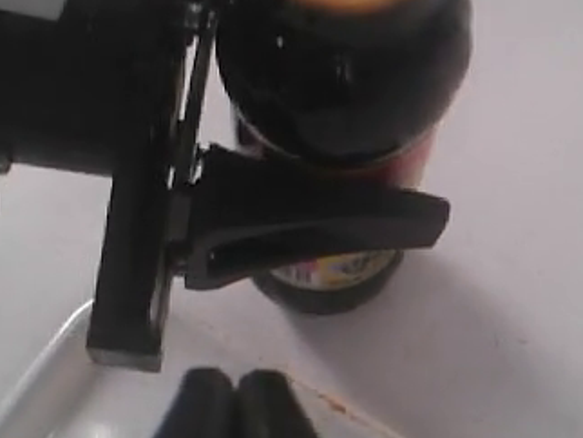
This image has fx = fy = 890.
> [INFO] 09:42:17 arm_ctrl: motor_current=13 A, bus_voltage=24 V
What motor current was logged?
The logged motor current was 13 A.
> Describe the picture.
A black robot gripper is around a dark bottle with a colorful label on a pale surface, with part of a white tray at the bottom.
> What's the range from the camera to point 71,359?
It's 34.6 cm away.
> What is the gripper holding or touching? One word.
Bottle
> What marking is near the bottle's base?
a colorful printed label
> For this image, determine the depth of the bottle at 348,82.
20.9 cm, roughly.
